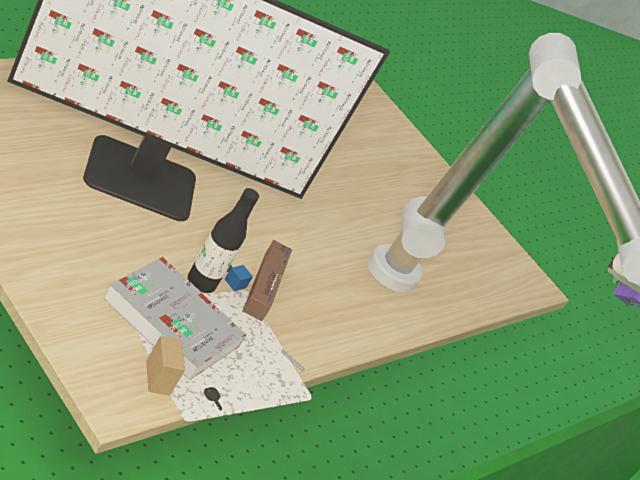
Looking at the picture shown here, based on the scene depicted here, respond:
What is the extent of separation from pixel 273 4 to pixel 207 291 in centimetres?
54.1

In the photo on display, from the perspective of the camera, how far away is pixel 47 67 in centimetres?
232.6

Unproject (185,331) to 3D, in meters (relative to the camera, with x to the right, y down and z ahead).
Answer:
(-0.234, 0.159, 2.182)

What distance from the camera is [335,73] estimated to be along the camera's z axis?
2318 mm

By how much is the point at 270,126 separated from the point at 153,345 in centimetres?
49.8

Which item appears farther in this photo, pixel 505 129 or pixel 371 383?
pixel 371 383

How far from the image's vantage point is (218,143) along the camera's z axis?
2424 millimetres

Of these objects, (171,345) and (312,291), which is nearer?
(171,345)

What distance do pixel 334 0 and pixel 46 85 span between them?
2.657 m

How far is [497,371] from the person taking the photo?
3.640 m

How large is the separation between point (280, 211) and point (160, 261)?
411 mm

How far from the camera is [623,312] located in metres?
4.184

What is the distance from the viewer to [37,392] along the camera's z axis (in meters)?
2.817

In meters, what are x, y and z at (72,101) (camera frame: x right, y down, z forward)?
(-0.469, -0.262, 2.372)

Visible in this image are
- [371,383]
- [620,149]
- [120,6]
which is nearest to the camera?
[120,6]

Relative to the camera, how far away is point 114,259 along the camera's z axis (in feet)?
7.509

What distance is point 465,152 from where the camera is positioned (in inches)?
96.00
